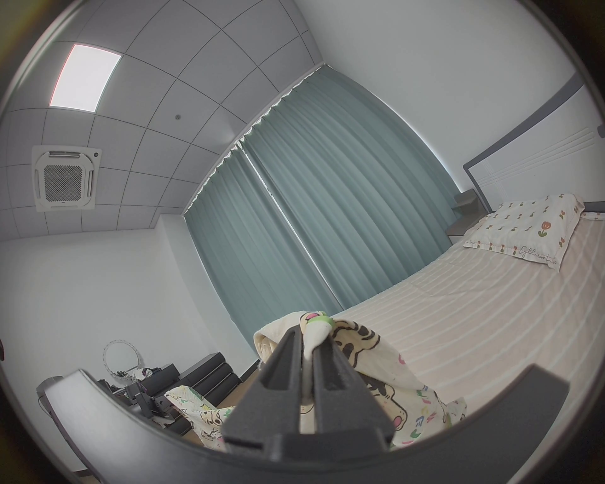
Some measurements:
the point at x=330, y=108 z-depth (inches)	59
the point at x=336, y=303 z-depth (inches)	65
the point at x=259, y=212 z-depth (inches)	76
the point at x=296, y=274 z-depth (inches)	71
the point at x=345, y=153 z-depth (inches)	59
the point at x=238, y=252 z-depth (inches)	84
